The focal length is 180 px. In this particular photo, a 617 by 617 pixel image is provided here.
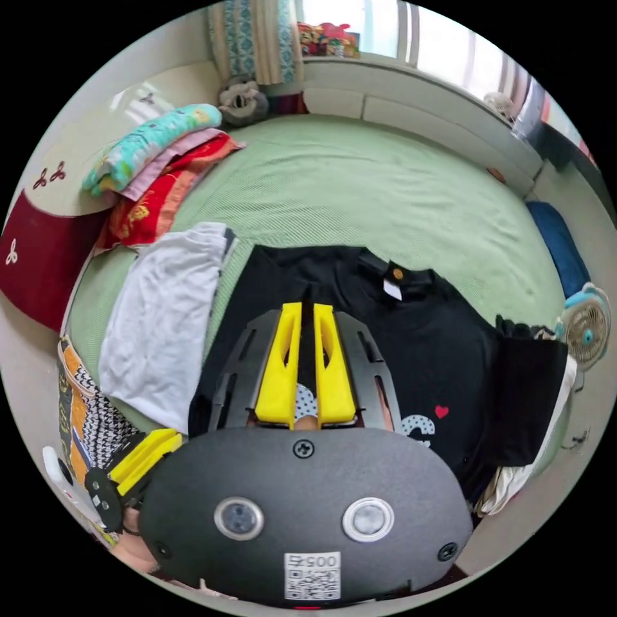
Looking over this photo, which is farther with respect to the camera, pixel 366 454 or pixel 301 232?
pixel 301 232

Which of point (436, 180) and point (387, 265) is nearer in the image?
point (387, 265)

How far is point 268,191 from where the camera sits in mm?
384

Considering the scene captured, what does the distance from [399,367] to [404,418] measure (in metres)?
0.078

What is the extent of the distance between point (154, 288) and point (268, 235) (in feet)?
0.791

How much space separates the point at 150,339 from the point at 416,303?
0.456 meters

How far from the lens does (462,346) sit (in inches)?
9.50

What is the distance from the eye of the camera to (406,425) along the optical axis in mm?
216

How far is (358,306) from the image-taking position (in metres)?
0.271

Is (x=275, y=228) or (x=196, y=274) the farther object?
(x=275, y=228)

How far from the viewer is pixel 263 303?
0.885 ft

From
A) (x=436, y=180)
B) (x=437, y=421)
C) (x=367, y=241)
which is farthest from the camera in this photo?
(x=436, y=180)

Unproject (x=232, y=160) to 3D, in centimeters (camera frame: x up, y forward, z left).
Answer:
(55.4, 47.6, 28.2)

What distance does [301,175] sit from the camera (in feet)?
1.328

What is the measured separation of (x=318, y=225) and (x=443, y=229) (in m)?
0.301

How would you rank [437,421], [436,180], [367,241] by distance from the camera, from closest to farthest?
[437,421] → [367,241] → [436,180]

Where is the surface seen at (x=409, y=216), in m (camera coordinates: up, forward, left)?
(0.223, 0.343, -0.229)

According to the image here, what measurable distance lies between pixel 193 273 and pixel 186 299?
0.149 ft

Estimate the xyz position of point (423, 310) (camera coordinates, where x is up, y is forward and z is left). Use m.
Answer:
(0.004, 0.265, -0.189)

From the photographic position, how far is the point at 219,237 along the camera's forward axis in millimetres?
259

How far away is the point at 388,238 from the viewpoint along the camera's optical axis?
1.039 feet

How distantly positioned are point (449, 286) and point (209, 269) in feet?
1.359

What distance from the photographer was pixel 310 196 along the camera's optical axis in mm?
365
